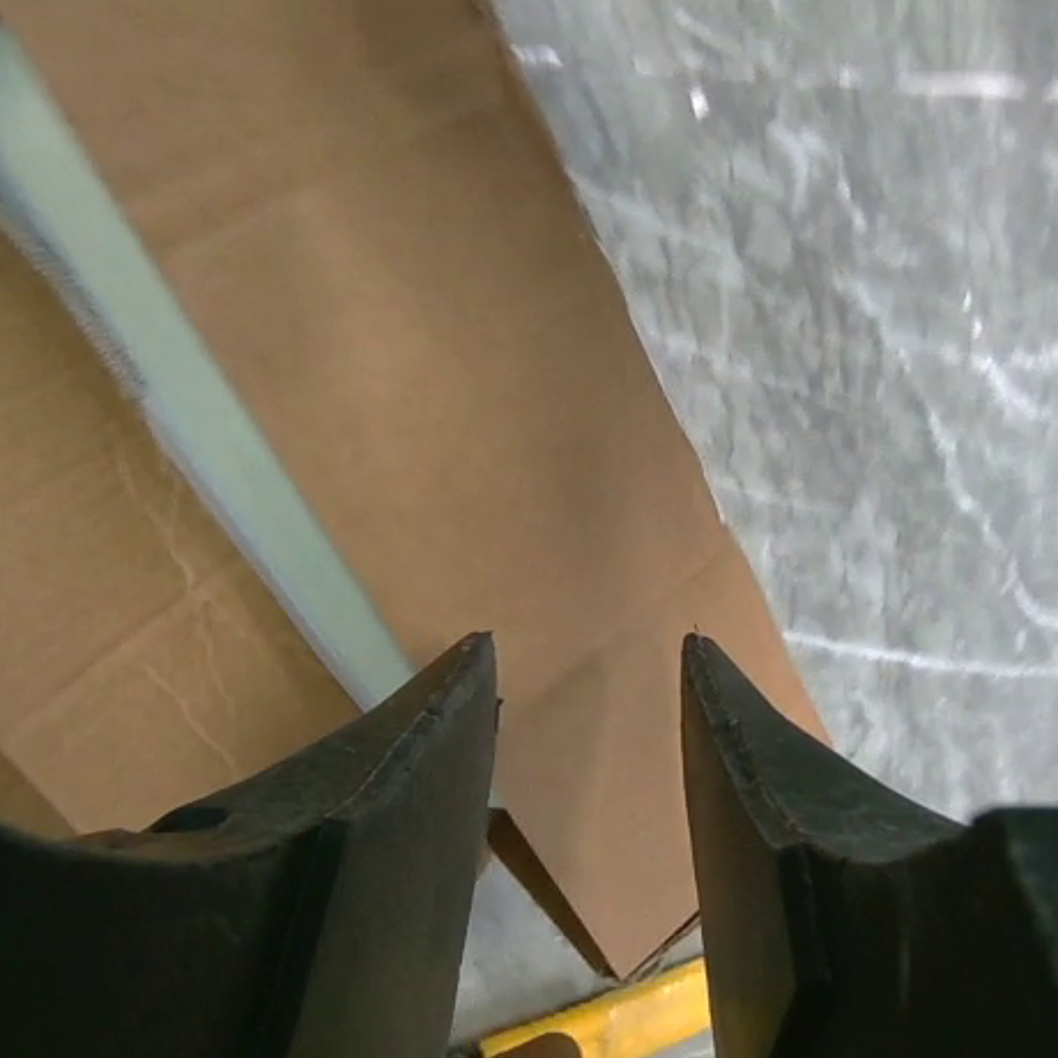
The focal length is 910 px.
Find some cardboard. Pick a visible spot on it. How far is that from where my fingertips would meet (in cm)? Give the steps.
Where the fingertips would meet: pixel (585, 656), depth ≈ 14.9 cm
Cardboard: pixel (336, 175), depth ≈ 14.0 cm
Forward = object depth − fingertip depth = 14.0 − 14.9 = -0.9 cm
Right of the fingertips ≈ -3.8 cm
Down from the fingertips ≈ -7.6 cm
Straight-line distance = √(forward² + right² + down²) = √((-0.9)² + (-3.8)² + (-7.6)²) = 8.5 cm
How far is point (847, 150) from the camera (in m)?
0.275
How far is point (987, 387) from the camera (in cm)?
32.0
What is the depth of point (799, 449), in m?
0.282
